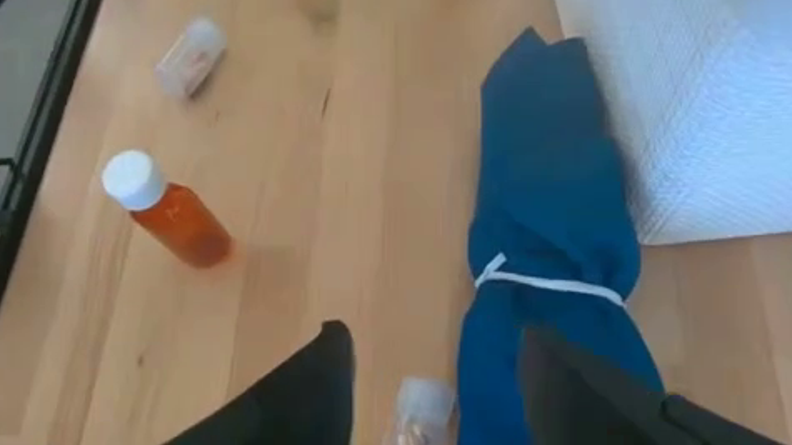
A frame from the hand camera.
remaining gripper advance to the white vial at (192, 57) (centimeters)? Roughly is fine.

37 cm

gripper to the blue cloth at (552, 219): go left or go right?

right

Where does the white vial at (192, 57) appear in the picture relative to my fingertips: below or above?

above

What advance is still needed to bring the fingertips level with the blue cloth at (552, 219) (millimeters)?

159 mm

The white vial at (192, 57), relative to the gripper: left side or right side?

left

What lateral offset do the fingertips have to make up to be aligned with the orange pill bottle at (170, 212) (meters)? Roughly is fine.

left 0.13 m

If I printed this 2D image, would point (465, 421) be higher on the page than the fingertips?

no

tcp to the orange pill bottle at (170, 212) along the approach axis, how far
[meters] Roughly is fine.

0.20 m

